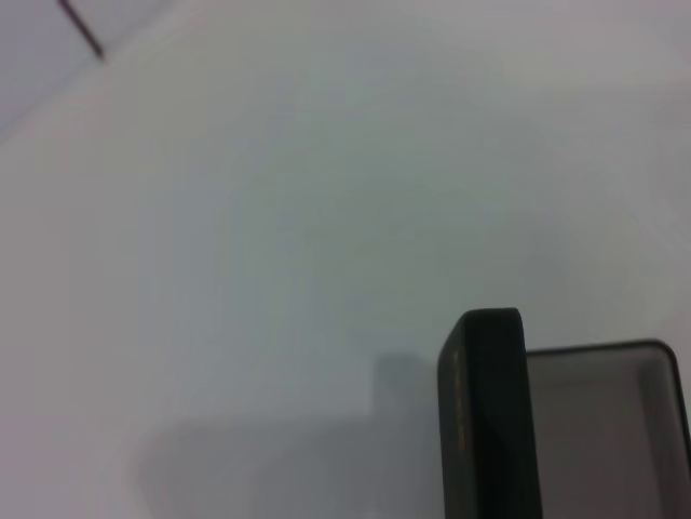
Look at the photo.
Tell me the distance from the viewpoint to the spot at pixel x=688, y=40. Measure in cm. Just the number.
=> 33.3
